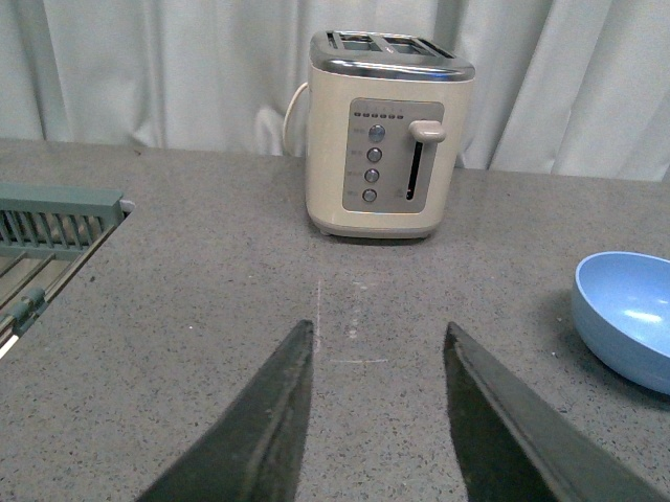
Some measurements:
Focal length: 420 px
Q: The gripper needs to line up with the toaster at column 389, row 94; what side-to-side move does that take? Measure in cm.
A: 4.0 cm to the right
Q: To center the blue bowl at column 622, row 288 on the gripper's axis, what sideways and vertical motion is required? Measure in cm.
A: 25.6 cm to the right / 14.9 cm down
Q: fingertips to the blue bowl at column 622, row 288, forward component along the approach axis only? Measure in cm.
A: 23.8 cm
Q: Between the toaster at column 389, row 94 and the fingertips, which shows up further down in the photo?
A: the fingertips
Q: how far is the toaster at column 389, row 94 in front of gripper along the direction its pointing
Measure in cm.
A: 31.8 cm
